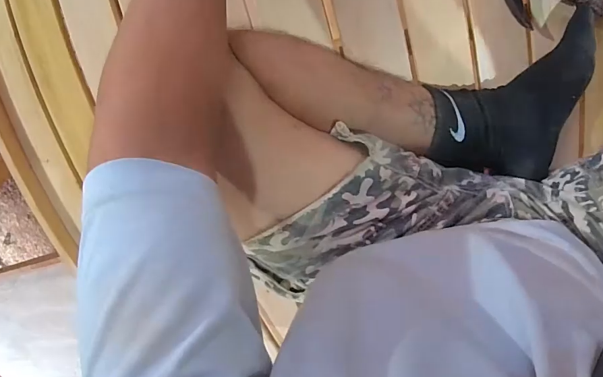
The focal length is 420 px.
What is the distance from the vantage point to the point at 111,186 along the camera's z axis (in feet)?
0.698

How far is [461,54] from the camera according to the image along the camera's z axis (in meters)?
0.434

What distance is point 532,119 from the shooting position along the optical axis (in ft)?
1.343

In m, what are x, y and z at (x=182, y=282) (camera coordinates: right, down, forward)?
(-0.060, 0.047, 0.199)

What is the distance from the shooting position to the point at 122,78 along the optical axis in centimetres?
23.0

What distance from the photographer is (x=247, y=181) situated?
34.4cm

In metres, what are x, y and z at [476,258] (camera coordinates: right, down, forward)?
(0.139, 0.060, 0.312)

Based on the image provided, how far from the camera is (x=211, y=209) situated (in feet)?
0.745

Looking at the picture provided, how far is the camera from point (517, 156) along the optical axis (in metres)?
0.420

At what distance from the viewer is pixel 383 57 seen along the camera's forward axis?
0.440m

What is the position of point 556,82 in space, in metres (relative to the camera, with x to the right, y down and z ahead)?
(0.288, -0.116, 0.394)

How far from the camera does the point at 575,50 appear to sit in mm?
371
